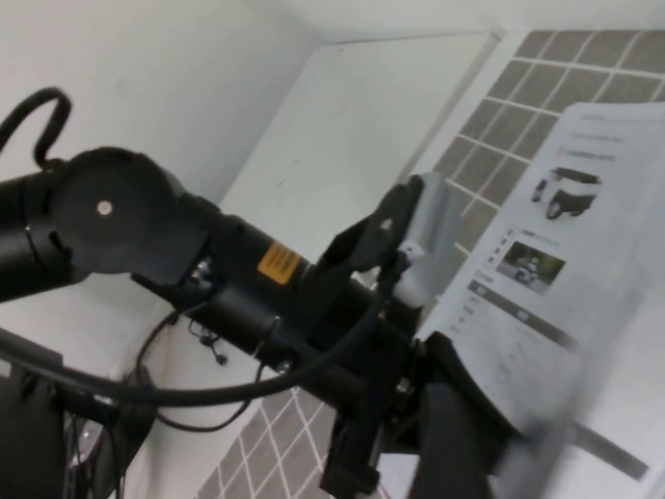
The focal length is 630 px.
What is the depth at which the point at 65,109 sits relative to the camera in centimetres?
31.4

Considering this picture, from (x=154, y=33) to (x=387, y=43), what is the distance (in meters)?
0.394

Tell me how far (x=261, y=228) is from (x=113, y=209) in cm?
59.7

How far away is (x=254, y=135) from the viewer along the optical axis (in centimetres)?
111.2

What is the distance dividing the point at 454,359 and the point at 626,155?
6.32 inches

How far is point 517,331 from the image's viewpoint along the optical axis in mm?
368

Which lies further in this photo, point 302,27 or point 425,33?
point 302,27

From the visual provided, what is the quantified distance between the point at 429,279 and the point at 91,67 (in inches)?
35.08

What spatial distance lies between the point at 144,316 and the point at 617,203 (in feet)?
3.192

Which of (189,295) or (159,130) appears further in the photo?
(159,130)

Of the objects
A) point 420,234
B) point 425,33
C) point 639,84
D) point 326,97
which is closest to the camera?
point 420,234

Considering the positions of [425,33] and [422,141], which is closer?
[422,141]

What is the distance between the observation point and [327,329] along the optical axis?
0.290 metres

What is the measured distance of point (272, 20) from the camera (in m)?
1.053

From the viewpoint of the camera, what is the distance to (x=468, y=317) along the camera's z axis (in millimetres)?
410

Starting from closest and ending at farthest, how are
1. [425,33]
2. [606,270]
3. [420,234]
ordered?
[420,234], [606,270], [425,33]

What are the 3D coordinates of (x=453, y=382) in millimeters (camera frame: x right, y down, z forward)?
(61, 59, 314)

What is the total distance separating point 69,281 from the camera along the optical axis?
31.0cm

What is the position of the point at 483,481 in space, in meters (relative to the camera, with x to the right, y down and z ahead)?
(0.021, 0.029, 0.085)

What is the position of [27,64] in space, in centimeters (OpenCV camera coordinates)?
(-45.5, -29.9, 95.5)

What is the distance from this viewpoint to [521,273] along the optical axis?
1.288ft

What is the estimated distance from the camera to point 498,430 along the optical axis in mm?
314

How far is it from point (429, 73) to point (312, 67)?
459 mm
